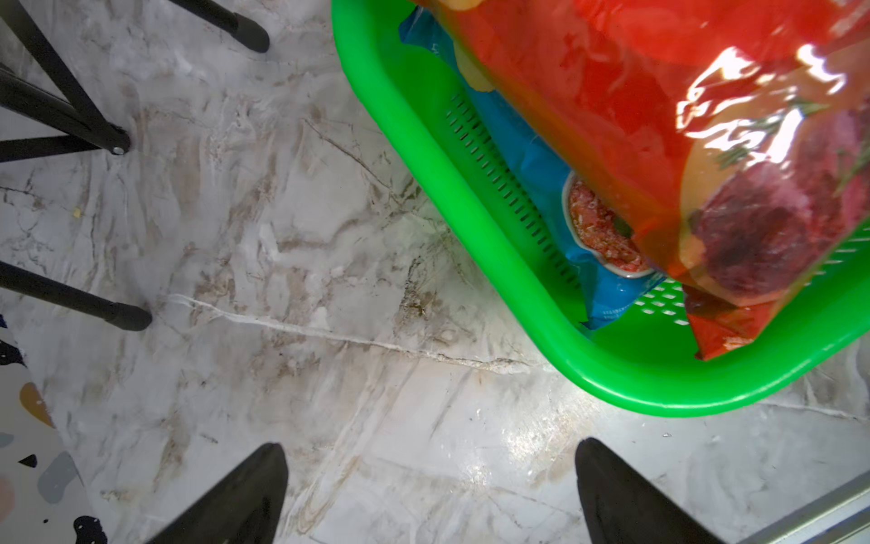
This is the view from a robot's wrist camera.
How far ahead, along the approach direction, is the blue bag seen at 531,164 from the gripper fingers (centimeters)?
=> 11.3 cm along the approach axis.
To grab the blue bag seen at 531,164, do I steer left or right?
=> Right!
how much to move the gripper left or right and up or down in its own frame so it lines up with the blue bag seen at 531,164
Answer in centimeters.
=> Move the gripper 5.5 cm right and 6.6 cm up.
